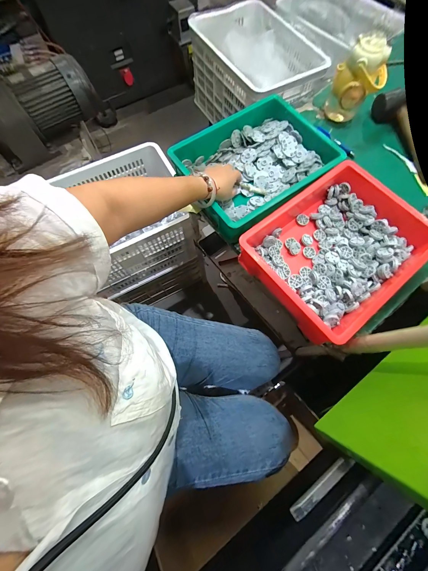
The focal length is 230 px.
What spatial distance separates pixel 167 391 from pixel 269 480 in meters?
0.733

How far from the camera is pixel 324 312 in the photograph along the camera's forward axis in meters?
0.474

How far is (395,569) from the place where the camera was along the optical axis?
34.6 cm

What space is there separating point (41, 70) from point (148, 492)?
4.592 ft

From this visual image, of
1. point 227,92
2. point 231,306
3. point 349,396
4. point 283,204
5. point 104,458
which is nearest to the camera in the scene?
point 104,458

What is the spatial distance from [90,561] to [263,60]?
5.273ft

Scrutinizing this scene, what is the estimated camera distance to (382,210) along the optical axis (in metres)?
0.540

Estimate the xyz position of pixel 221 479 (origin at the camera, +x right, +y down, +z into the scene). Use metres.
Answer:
(0.014, 0.362, 0.423)

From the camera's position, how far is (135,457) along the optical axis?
7.86 inches

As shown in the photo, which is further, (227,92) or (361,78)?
(227,92)

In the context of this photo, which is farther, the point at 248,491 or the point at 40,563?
the point at 248,491

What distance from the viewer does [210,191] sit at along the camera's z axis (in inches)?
17.83

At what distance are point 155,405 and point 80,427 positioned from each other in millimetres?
78

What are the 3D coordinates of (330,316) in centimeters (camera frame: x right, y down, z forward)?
(23.6, 6.3, 45.9)

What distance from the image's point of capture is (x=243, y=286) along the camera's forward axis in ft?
2.605

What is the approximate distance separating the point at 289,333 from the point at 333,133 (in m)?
0.631

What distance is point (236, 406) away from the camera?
48.0 centimetres

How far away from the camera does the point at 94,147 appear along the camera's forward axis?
1.422 metres

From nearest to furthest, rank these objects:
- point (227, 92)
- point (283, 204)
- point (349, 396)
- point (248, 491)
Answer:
point (349, 396) < point (283, 204) < point (248, 491) < point (227, 92)

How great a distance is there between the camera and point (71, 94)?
3.075ft

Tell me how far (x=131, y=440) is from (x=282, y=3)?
5.713 ft

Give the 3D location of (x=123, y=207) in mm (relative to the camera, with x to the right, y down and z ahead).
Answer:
(-132, -115, 332)
